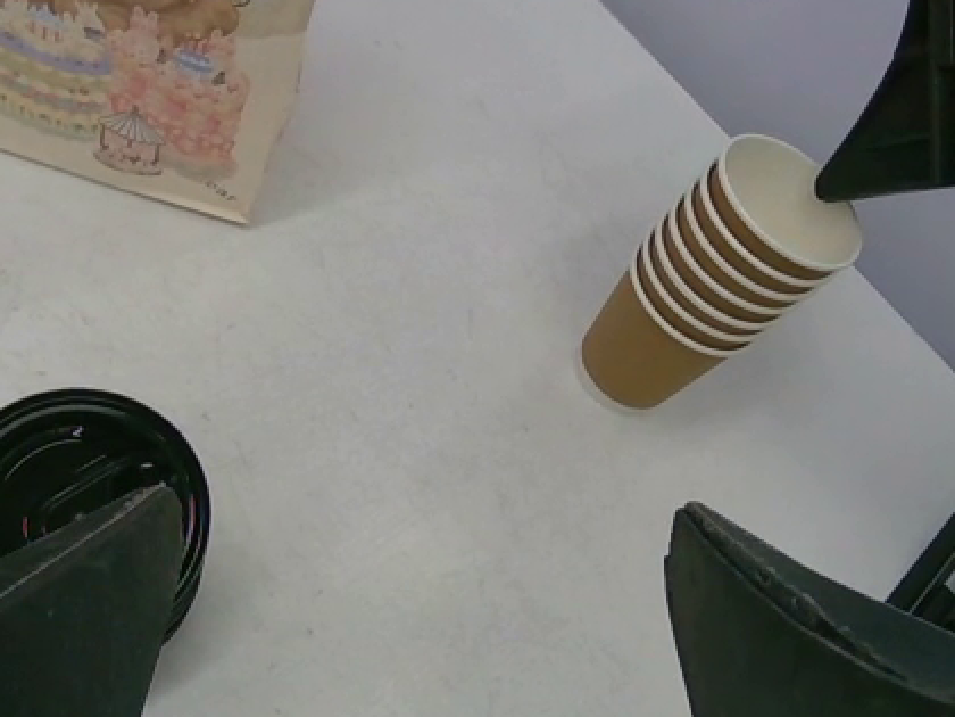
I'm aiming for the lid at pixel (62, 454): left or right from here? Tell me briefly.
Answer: Confirmed: left.
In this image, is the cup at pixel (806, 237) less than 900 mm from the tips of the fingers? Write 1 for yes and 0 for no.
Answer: 1
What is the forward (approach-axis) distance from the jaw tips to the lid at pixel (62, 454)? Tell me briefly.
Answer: Approximately 108 mm.
